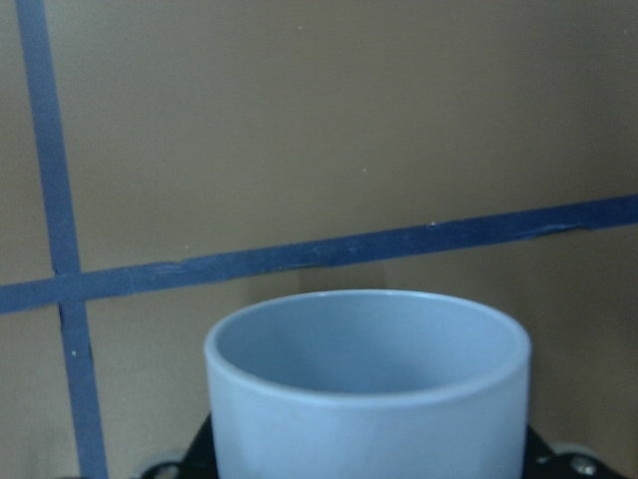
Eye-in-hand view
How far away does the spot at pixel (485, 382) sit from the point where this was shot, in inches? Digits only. 4.1
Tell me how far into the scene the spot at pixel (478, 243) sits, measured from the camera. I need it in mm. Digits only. 161
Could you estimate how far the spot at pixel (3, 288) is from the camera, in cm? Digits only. 16.5
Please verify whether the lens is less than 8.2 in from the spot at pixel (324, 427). Yes
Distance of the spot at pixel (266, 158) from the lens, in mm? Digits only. 163
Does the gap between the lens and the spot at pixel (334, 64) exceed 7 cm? Yes
